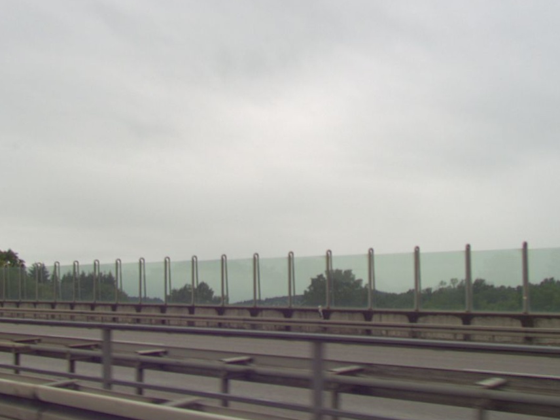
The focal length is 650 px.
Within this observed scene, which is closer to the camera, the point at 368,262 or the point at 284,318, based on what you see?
the point at 368,262

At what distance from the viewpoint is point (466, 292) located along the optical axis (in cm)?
2499

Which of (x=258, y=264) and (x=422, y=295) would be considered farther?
(x=258, y=264)

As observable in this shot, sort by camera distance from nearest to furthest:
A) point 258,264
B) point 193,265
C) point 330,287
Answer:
1. point 330,287
2. point 258,264
3. point 193,265

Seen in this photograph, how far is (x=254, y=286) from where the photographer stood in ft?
101

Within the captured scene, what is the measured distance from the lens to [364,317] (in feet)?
88.8

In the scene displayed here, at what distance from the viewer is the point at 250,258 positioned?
30.7 metres

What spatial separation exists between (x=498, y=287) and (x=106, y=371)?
1691 cm

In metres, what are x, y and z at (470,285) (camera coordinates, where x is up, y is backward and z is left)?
(-2.78, -25.20, -7.04)

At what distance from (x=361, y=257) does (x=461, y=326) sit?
497cm

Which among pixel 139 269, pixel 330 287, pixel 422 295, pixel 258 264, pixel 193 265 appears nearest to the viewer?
pixel 422 295

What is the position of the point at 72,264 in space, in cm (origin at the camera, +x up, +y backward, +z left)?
(-323, -3880, 1276)

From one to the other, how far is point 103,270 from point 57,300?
4.44 meters

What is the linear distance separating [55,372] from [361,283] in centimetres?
1779

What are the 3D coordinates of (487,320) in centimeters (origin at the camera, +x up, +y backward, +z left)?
(-392, -2434, -745)

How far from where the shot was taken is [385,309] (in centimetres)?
2684

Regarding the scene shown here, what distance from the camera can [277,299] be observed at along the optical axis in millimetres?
30005

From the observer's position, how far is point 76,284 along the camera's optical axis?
1531 inches

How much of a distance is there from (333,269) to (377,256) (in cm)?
207

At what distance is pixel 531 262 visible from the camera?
24004mm

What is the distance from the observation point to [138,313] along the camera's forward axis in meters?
34.9

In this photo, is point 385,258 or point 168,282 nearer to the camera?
point 385,258

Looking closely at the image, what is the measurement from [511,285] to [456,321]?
2315 millimetres
